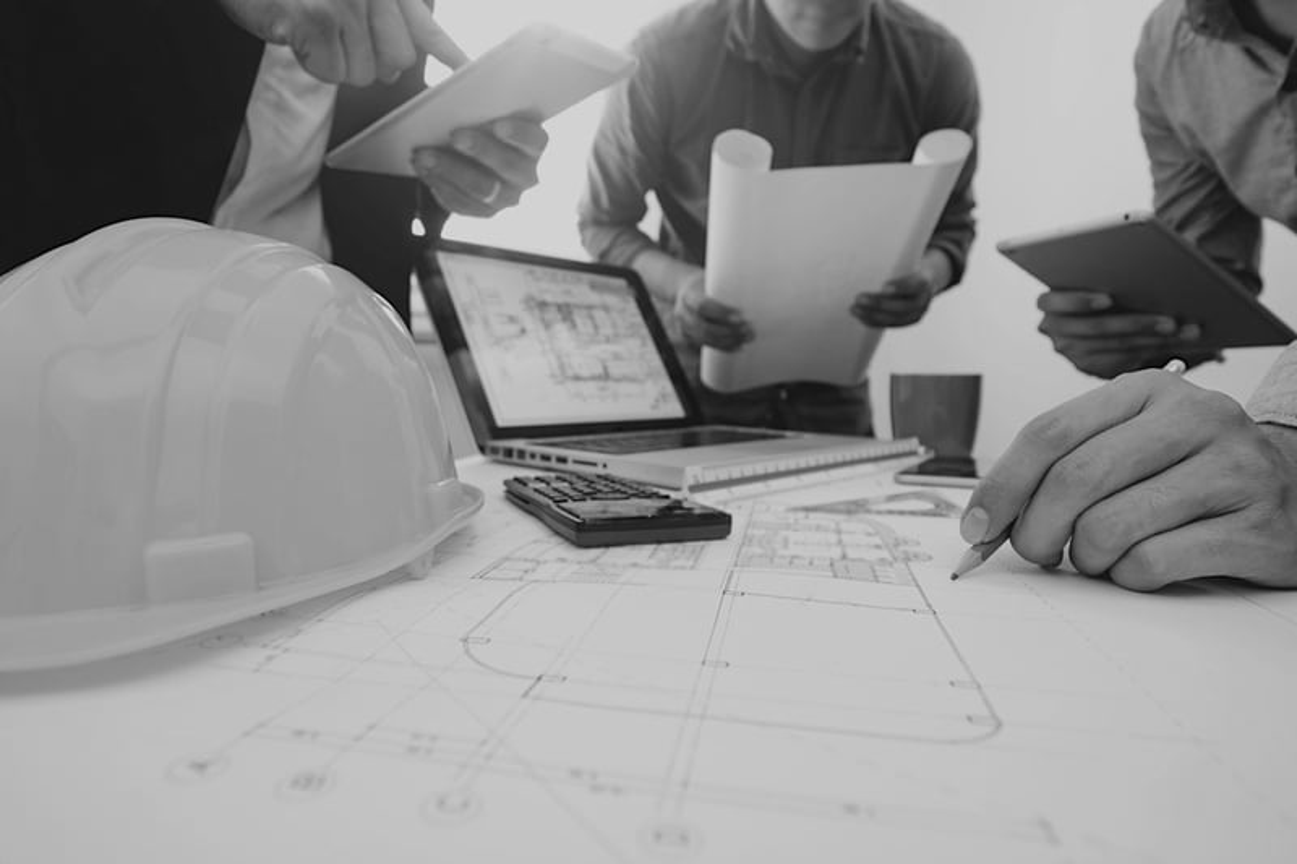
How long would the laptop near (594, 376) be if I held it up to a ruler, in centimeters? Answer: 45.5cm
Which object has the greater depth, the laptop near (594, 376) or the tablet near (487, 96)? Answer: The laptop
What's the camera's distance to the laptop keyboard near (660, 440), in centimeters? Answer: 73.2cm
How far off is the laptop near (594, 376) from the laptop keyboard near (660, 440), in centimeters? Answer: 10.9cm
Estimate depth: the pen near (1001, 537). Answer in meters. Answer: 0.422m
